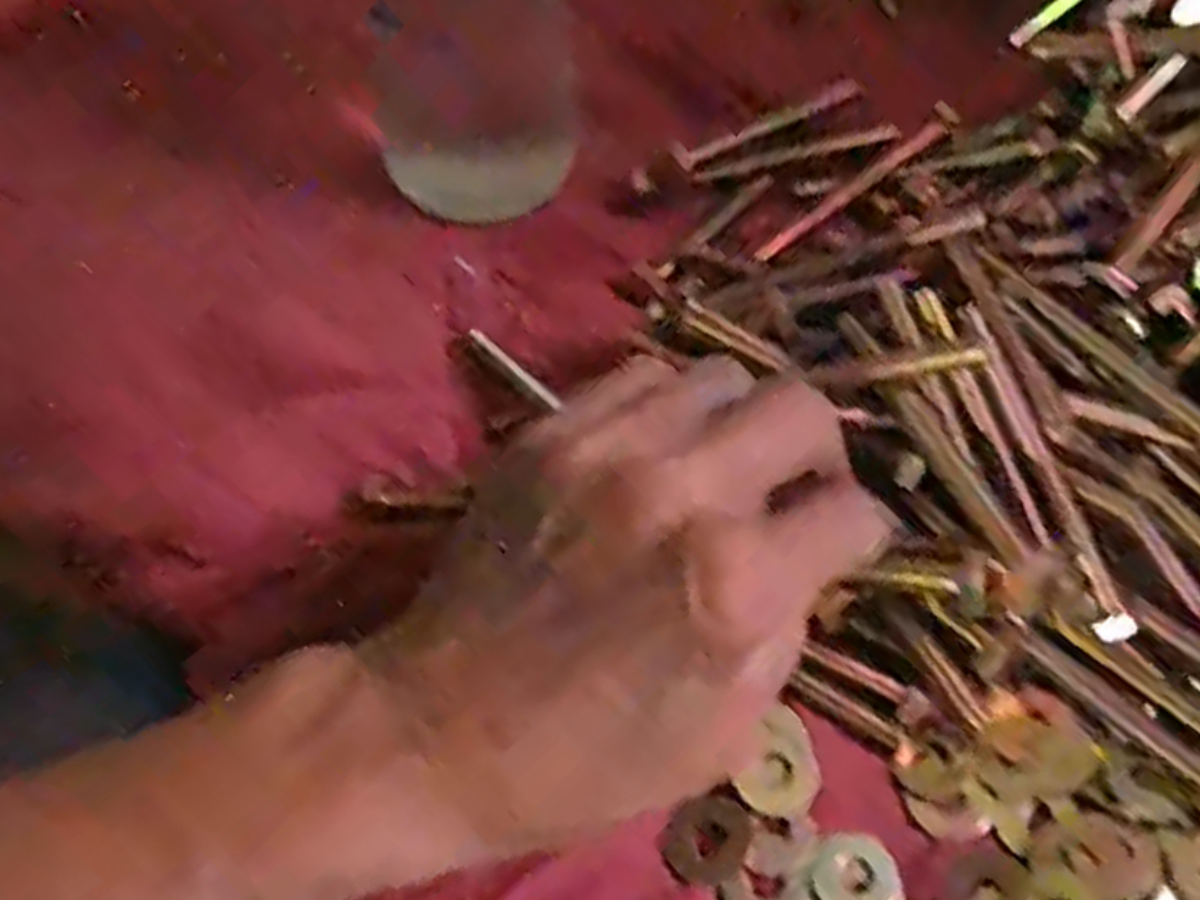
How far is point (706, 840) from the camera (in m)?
0.298
